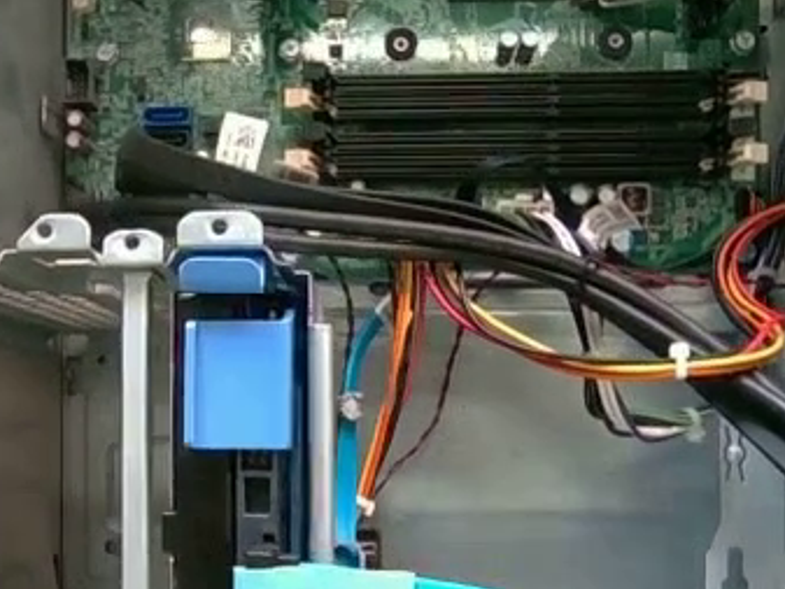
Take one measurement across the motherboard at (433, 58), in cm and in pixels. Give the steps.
Physical span ~ 24.3 cm
Opposite edges: (71, 58), (760, 58)
Span in the image = 760 - 71 = 689 px
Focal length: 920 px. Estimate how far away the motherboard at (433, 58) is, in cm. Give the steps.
Distance = focal length * physical span / span in the image = 920 * 24.3 / 689 = 32.4 cm
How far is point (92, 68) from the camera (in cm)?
32.3
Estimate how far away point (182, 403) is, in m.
0.188
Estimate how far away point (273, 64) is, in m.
0.328
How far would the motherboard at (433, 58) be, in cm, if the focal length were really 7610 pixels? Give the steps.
Distance = focal length * physical span / span in the image = 7610 * 24.3 / 689 = 268.4 cm
